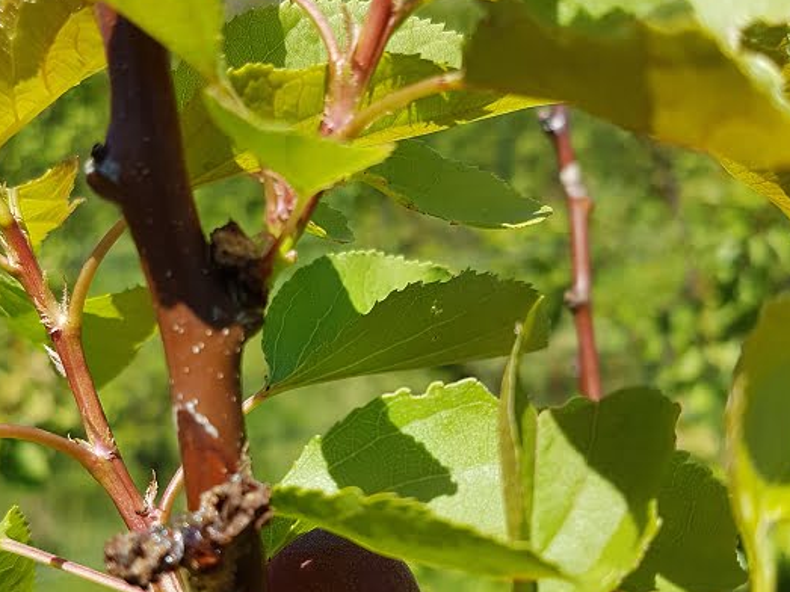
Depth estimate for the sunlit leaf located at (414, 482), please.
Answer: around 34.0cm
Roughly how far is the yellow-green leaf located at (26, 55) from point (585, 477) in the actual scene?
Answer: around 13.2cm
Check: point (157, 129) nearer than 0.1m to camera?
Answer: no
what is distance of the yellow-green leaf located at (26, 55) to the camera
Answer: around 32.8cm
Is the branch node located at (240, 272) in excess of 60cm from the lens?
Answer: no
